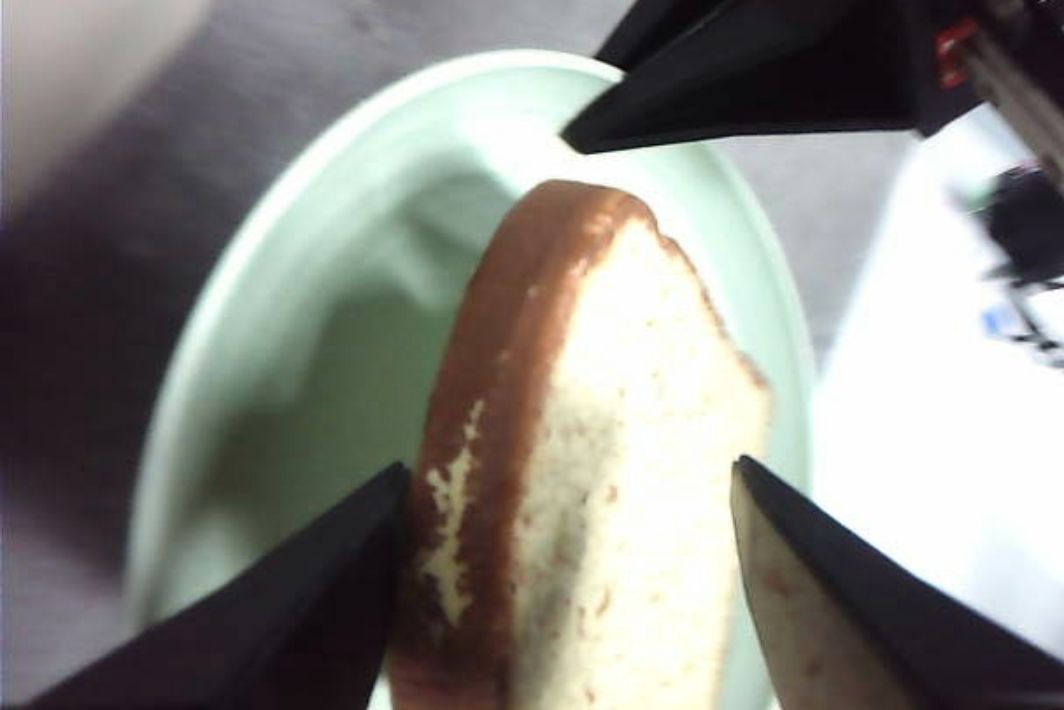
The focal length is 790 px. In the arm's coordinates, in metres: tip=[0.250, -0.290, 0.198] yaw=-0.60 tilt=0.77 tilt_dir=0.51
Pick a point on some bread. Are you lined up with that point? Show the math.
Bread: at (598, 402)
Going straight down, the gripper lands at: (580, 481)
Error right in the picture ≈ -0.001 m
Error up in the picture ≈ 0.010 m
Picture right, in the arm's axes = (cos(yaw), sin(yaw)) = (cos(-0.60), sin(-0.60)) = (0.825, -0.565)
Picture up, in the arm's axes = (-sin(yaw), cos(yaw)) = (0.565, 0.825)
Move = error right × picture right + error up × picture up = -0.001 × (0.825, -0.565) + 0.010 × (0.565, 0.825) = (0.005, 0.009) m
Target = tip + move = (0.250, -0.290) + (0.005, 0.009) = (0.255, -0.281) m
Distance to move = √(0.005² + 0.009²) = 0.010 m
Lined up (within 0.02 m)? 0.010 < 0.02, so yes
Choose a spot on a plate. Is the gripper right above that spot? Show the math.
Plate: at (302, 372)
Going straight down, the gripper lands at: (580, 481)
Error right in the picture ≈ -0.037 m
Error up in the picture ≈ 0.026 m
Picture right, in the arm's axes = (cos(yaw), sin(yaw)) = (cos(-0.60), sin(-0.60)) = (0.825, -0.565)
Picture up, in the arm's axes = (-sin(yaw), cos(yaw)) = (0.565, 0.825)
Move = error right × picture right + error up × picture up = -0.037 × (0.825, -0.565) + 0.026 × (0.565, 0.825) = (-0.016, 0.042) m
Target = tip + move = (0.250, -0.290) + (-0.016, 0.042) = (0.234, -0.248) m
Distance to move = √((-0.016)² + 0.042²) = 0.045 m
Lined up (within 0.02 m)? 0.045 ≥ 0.02, so no
